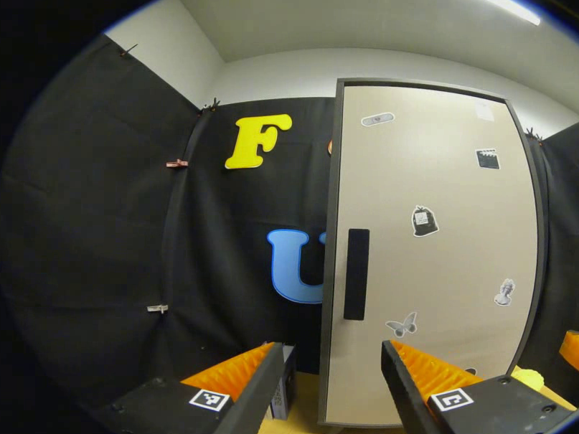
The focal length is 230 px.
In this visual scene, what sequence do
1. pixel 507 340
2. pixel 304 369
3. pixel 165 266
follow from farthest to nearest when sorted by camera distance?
1. pixel 165 266
2. pixel 304 369
3. pixel 507 340

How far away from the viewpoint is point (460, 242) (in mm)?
277

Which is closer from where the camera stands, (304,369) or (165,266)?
(304,369)

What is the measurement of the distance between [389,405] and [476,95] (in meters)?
0.762

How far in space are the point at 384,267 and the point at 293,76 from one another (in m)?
1.256

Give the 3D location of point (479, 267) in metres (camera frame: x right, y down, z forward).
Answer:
(0.293, 0.084, 0.259)

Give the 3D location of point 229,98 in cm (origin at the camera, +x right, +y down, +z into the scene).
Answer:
(-36.6, -75.1, 110.7)

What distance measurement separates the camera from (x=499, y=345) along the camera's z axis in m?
0.213

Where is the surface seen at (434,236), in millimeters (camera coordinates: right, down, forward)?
(214, 30, 292)

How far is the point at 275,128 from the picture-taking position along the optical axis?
96.4cm

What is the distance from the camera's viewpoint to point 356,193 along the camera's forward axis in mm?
342

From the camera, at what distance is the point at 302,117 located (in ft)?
3.127

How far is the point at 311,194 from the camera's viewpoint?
0.871 meters

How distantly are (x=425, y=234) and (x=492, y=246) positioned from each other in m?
0.127

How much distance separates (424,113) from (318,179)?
564 millimetres

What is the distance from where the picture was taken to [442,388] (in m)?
0.057

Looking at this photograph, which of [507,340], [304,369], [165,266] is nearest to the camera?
[507,340]

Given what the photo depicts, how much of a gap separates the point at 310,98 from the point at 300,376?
136.8 centimetres

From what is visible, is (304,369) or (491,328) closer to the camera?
(491,328)

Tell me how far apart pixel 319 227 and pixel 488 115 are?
68.1 centimetres

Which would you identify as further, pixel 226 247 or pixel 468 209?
pixel 226 247

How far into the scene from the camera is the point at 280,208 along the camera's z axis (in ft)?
2.895

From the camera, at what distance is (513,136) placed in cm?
26.8
